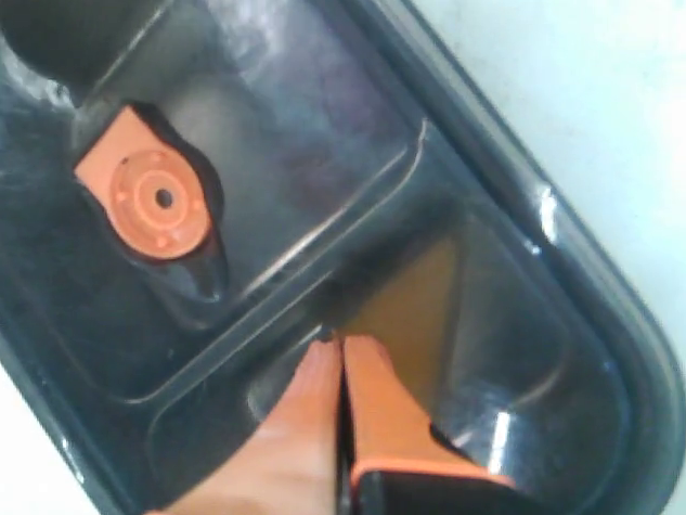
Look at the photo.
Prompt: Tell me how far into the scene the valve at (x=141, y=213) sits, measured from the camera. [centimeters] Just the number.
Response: 15

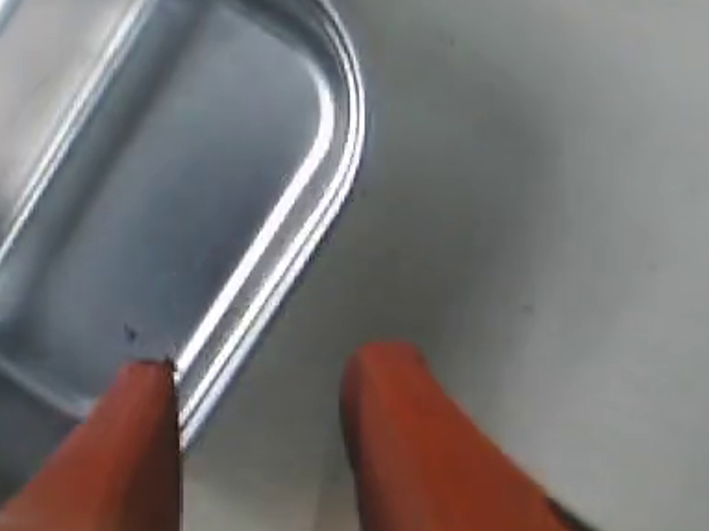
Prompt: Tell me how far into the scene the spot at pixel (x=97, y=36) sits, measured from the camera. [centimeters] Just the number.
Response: 24

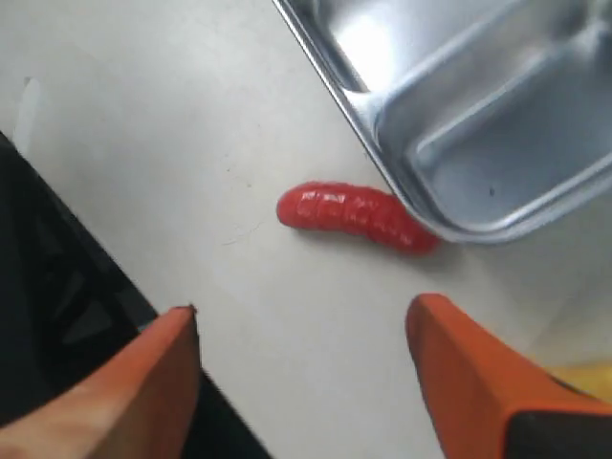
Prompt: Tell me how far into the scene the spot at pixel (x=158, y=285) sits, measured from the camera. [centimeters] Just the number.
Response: 32

